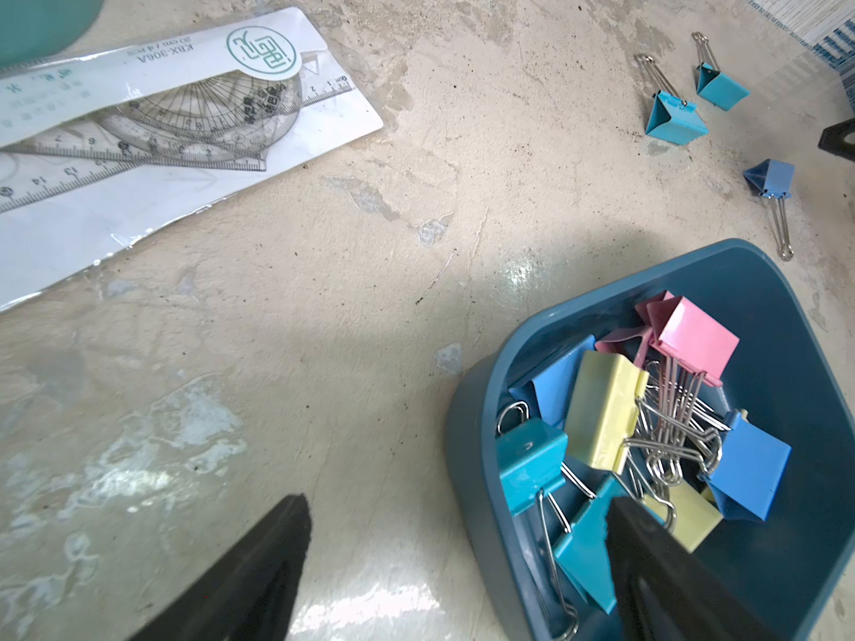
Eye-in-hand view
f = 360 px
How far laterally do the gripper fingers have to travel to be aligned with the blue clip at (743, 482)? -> Right by 15.6 centimeters
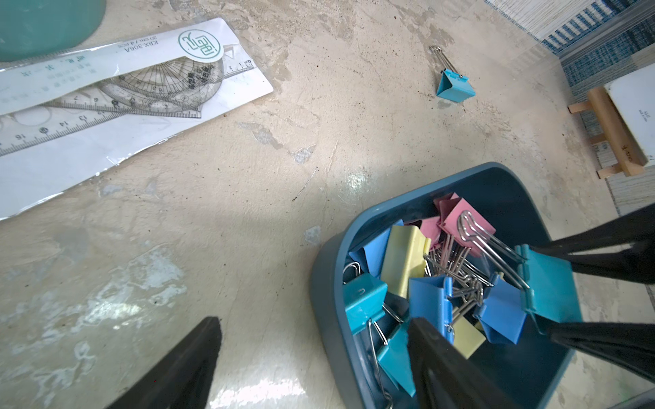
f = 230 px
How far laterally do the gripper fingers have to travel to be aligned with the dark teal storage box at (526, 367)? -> Right by 16.6 centimeters
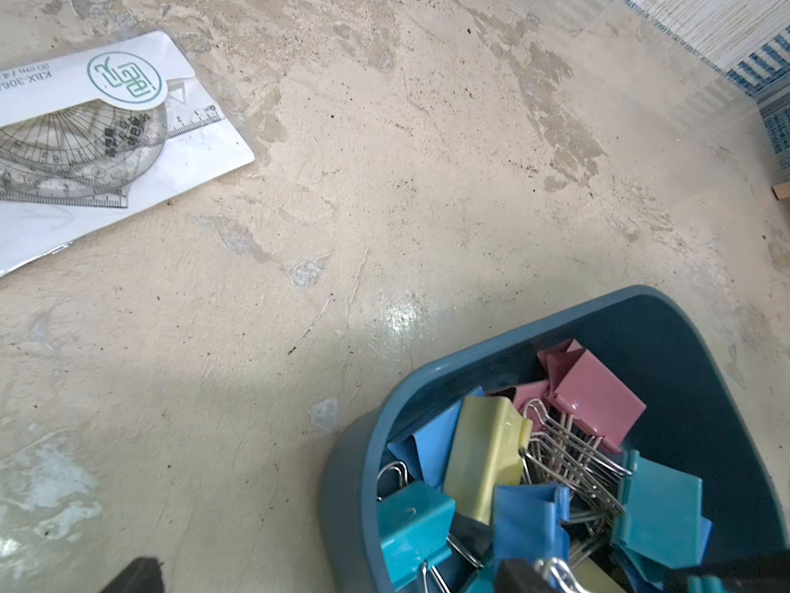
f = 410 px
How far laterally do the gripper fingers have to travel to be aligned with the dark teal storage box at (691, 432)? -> Right by 20.3 centimeters
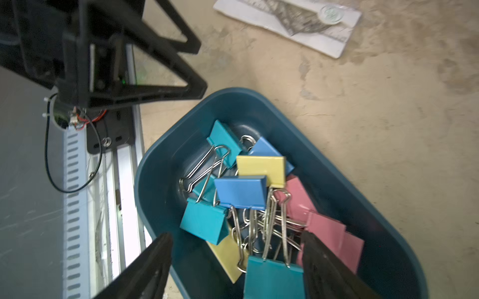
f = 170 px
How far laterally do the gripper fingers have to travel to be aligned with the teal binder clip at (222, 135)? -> Left by 2.0 centimeters
